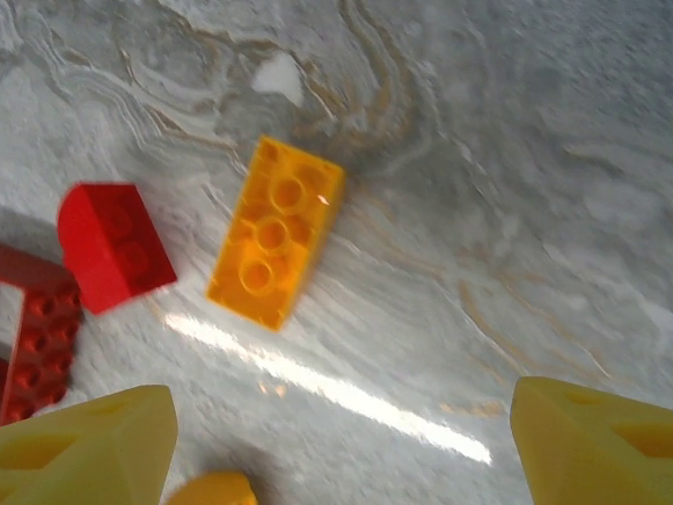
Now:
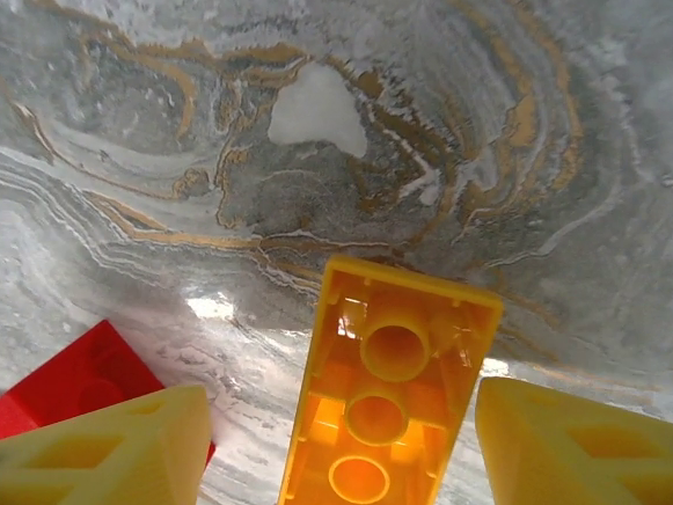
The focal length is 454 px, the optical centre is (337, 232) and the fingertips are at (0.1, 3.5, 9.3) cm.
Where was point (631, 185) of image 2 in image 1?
[436, 140]
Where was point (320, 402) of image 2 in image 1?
[244, 224]
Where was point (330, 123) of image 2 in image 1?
[285, 84]
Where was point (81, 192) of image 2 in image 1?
[142, 103]
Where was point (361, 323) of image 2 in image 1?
[273, 175]
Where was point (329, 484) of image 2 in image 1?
[239, 279]
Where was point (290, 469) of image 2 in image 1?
[219, 262]
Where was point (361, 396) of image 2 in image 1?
[267, 220]
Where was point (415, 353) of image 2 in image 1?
[299, 198]
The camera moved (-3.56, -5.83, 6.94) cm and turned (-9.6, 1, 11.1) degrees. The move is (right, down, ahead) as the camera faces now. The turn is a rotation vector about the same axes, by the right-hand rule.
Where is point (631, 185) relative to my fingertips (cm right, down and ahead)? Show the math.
In image 1: (436, 140)
Lens distortion: small
With the camera's turn undone = (436, 140) rotated by (9.6, -1, -11.1) degrees = (405, 40)
Shift in x = 405 - 631 = -226 px
Pixels from centre = 405 - 337 = 68 px
Depth = (focal length · move right - pixels from centre · move ahead) / shift = (454 · (-3.56) - 68 · 6.94) / (-226) = (-1616.24 - 471.92) / (-226) = -2088.16 / (-226) = 9.2 cm
Right of the camera = (x - centre x) · depth / focal length = (631 - 337) · 9.2 / 454 = 6.0 cm
Down from the camera = (y - centre y) · depth / focal length = (185 - 232) · 9.2 / 454 = -1.0 cm
From the fingertips = (right, down, depth) - fingertips = (6.0, -1.0, 9.2) - (0.1, 3.5, 9.3) = (5.9, -4.5, -0.1) cm
Between the fingers? no
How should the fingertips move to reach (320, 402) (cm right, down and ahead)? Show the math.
In image 1: (244, 224)
Lens distortion: small
With the camera's turn undone = (244, 224) rotated by (9.6, -1, -11.1) degrees = (227, 167)
Shift in y = 167 - 402 = -235 px
Pixels from centre = 167 - 232 = -65 px
Depth = (focal length · move down - pixels from centre · move ahead) / shift = (454 · (-5.83) - (-65) · 6.94) / (-235) = (-2646.82 - (-451.1)) / (-235) = -2195.72 / (-235) = 9.3 cm
Right of the camera = (x - centre x) · depth / focal length = (320 - 337) · 9.3 / 454 = -0.3 cm
Down from the camera = (y - centre y) · depth / focal length = (402 - 232) · 9.3 / 454 = 3.5 cm
From the fingertips = (right, down, depth) - fingertips = (-0.3, 3.5, 9.3) - (0.1, 3.5, 9.3) = (-0.4, 0.0, 0.0) cm
Between the fingers? yes
